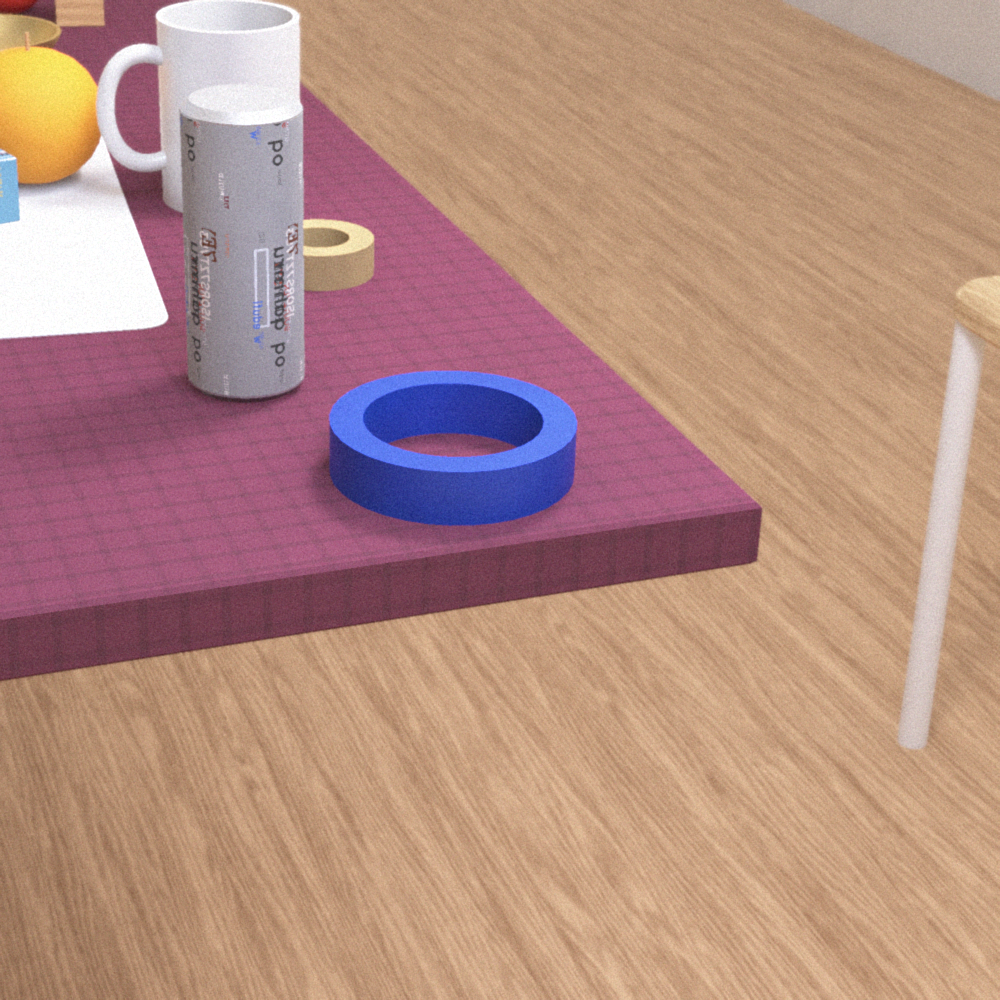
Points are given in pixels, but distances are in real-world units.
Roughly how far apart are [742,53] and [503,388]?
3.614m

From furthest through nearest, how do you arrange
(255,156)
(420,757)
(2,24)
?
(420,757), (2,24), (255,156)

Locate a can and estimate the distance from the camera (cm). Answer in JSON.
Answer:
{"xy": [243, 241], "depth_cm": 91.4}

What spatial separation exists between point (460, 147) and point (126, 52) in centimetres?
259.4

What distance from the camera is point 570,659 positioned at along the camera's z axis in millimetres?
2136

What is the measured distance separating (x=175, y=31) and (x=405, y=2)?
3.650 m

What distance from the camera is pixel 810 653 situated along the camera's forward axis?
7.100ft

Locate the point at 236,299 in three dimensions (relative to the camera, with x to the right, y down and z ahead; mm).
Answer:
(-116, -88, 925)

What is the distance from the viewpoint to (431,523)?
33.45 inches

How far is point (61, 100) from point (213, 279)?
310mm

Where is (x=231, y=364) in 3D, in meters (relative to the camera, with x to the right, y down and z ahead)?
(-0.120, -0.060, 0.939)

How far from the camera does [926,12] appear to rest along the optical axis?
430.8 cm

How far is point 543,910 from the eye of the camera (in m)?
1.764

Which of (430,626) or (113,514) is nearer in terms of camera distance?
(113,514)

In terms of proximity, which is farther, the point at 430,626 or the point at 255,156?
the point at 430,626

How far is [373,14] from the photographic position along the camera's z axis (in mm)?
4579

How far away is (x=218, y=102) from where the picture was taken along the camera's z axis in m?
0.905

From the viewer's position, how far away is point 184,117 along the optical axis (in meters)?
0.903
